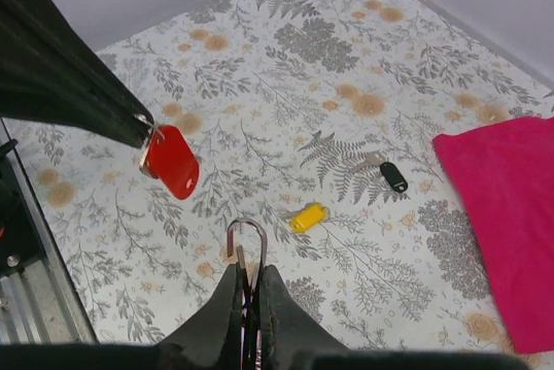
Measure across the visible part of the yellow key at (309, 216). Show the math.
True size ≈ 4.9 cm
Edge pixels: (291, 227), (325, 207)
Apparent size = √((325 − 291)² + (227 − 207)²) = 39 px
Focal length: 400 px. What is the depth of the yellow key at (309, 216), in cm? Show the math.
Depth = focal length × true size ÷ apparent size = 400 × 4.9 ÷ 39 = 50.3 cm
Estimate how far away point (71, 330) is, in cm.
45.1
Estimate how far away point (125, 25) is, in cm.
74.5
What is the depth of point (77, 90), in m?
0.143
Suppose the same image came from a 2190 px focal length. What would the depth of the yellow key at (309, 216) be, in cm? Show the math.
Depth = focal length × true size ÷ apparent size = 2190 × 4.9 ÷ 39 = 275.2 cm
